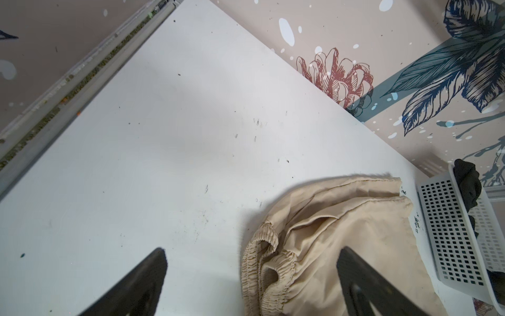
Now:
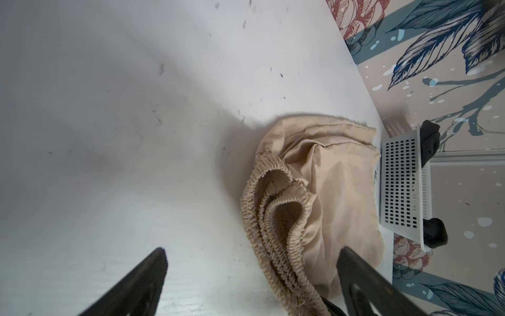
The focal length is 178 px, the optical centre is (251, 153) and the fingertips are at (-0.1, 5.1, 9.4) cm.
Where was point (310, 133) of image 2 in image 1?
[318, 199]
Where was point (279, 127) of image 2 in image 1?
[287, 198]
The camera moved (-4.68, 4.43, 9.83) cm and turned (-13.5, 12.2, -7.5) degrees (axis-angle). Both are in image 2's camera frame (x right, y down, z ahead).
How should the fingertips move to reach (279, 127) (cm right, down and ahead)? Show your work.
In image 1: (287, 198)
Lens distortion: small, but non-square pixels can throw off triangulation
Estimated depth ≈ 23.9 cm
Right of the camera = (x - centre x) × depth / focal length = (279 - 251) × 23.9 / 178 = 3.8 cm
Down from the camera = (y - centre y) × depth / focal length = (127 - 153) × 23.9 / 178 = -3.5 cm
From the fingertips = (right, down, depth) - fingertips = (3.8, -3.5, 23.9) - (-0.1, 5.1, 9.4) = (3.9, -8.6, 14.5) cm
Would the fingertips close on that exact spot? no
